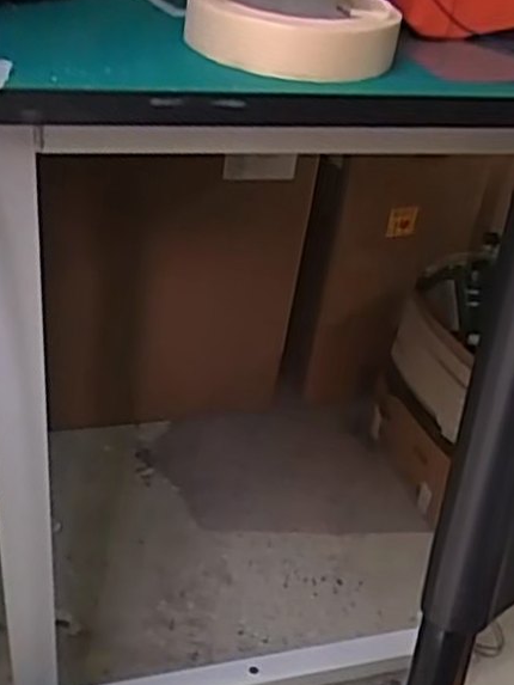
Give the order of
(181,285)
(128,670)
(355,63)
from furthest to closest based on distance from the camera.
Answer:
1. (181,285)
2. (128,670)
3. (355,63)

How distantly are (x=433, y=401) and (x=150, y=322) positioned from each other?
0.419 meters

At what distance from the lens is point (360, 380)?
1432 mm

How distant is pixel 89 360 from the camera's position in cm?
121.5

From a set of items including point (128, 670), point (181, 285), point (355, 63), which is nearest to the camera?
point (355, 63)

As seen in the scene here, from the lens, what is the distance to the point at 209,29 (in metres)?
0.439

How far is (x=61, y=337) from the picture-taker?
1.178 metres

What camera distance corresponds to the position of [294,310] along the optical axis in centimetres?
131.3

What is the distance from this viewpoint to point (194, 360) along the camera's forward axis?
1.289 m

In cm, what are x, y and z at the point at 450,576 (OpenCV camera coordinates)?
(7.4, 9.0, 31.5)

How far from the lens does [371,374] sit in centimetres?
143.3

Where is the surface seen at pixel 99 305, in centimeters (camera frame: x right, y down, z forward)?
(-22.2, -4.9, 117.1)

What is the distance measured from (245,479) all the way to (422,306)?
366 mm

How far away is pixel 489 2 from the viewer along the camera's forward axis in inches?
20.06

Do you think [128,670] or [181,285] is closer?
[128,670]

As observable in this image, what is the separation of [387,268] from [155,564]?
1.890 ft

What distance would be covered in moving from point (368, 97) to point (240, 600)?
0.779 metres

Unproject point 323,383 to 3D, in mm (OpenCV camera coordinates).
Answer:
(112, 72, 1413)

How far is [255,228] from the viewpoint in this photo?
1163mm

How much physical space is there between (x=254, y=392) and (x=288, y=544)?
304 mm

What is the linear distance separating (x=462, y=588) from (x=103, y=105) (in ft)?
0.860

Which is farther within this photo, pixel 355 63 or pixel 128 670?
pixel 128 670

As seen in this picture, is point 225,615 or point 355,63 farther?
point 225,615
